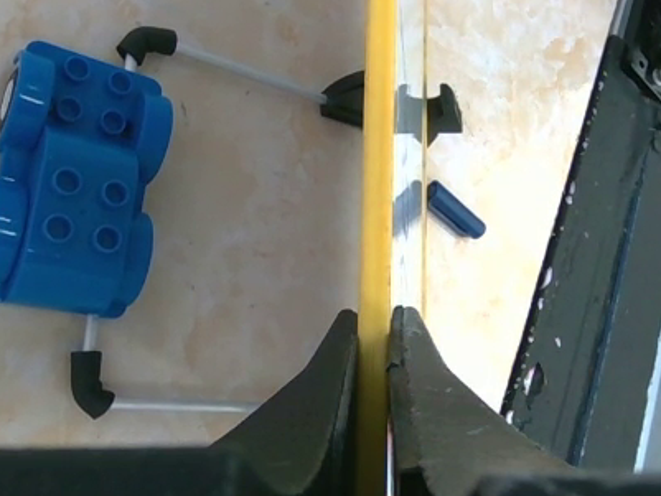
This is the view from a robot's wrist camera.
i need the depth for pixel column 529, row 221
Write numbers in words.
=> Forty-three centimetres
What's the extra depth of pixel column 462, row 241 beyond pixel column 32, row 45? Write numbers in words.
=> Thirteen centimetres
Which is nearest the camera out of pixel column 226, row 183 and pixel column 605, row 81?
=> Pixel column 226, row 183
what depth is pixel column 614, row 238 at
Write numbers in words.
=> Forty-seven centimetres
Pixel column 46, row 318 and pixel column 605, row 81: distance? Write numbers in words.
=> Forty centimetres
